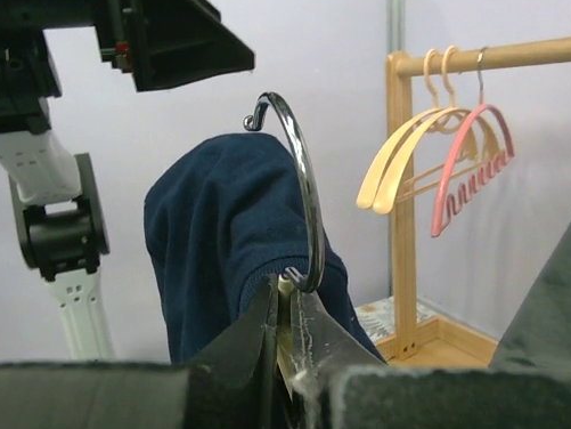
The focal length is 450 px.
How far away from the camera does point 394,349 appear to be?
0.876m

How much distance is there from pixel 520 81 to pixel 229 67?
722 millimetres

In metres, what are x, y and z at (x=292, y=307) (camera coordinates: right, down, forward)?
(0.002, 0.024, 0.113)

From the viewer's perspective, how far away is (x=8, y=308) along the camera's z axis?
816 mm

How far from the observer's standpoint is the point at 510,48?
1.885ft

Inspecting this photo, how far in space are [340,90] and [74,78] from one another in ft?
1.852

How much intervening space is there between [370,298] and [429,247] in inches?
8.60

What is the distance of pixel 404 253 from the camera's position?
834 mm

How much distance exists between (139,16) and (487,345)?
837 millimetres

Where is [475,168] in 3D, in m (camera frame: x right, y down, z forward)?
(0.265, -0.064, 0.619)

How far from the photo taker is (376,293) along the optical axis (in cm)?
120.6

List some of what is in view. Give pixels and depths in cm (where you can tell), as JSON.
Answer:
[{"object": "metal hook", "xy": [303, 188]}, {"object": "t-shirt", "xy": [217, 245], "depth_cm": 18.6}, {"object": "cream hanger", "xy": [288, 342]}]

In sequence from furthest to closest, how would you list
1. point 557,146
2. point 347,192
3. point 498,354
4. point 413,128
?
point 347,192 > point 557,146 > point 413,128 > point 498,354

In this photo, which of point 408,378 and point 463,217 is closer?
point 408,378

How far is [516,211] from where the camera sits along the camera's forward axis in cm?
86.7

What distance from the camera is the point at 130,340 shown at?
93.7 cm

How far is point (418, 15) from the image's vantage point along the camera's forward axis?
1.009m

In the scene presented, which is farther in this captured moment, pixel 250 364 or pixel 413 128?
pixel 413 128
